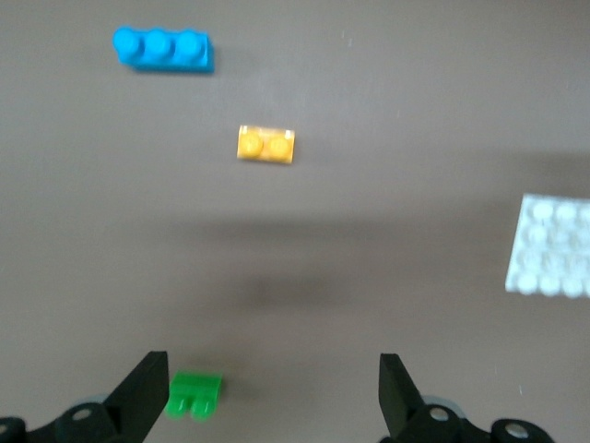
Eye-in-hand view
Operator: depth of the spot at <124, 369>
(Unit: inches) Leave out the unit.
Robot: 19.0
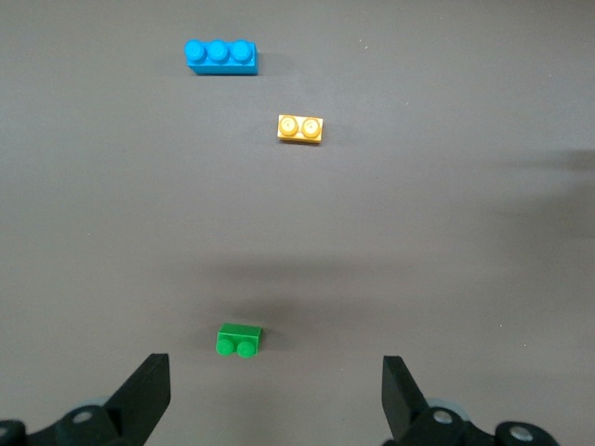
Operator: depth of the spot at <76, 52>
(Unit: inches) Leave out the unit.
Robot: 20.7
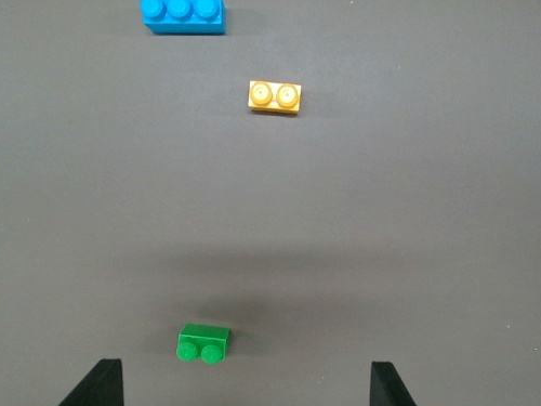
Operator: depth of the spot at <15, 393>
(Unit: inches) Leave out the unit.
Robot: 23.6
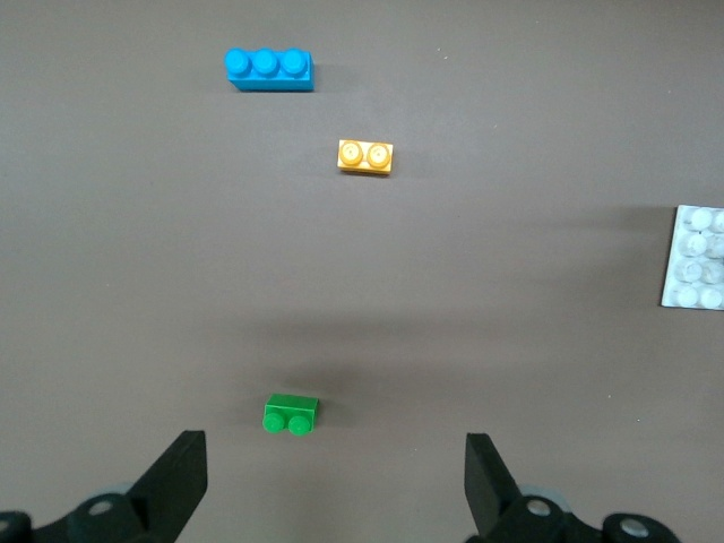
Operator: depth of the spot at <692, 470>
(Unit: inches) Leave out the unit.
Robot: 23.5
